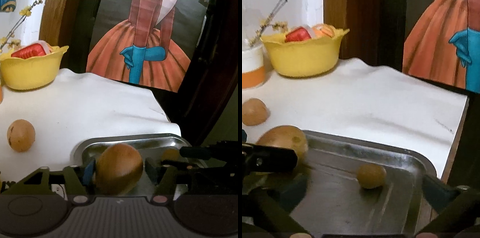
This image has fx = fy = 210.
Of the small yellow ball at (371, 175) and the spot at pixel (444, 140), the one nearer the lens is the small yellow ball at (371, 175).
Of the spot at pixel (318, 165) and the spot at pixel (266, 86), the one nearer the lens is the spot at pixel (318, 165).
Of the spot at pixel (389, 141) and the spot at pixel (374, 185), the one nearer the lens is the spot at pixel (374, 185).
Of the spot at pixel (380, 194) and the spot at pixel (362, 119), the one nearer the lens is the spot at pixel (380, 194).
